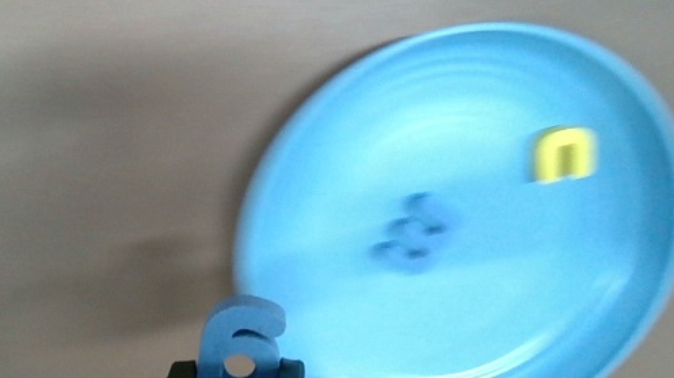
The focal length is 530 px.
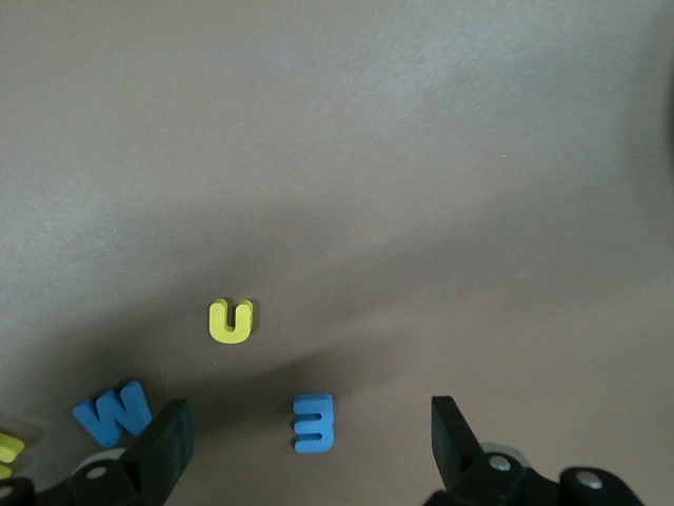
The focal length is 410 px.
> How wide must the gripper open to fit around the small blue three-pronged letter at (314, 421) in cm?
The small blue three-pronged letter at (314, 421): about 2.5 centimeters.
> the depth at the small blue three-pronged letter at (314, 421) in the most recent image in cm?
Its depth is about 24.8 centimeters.
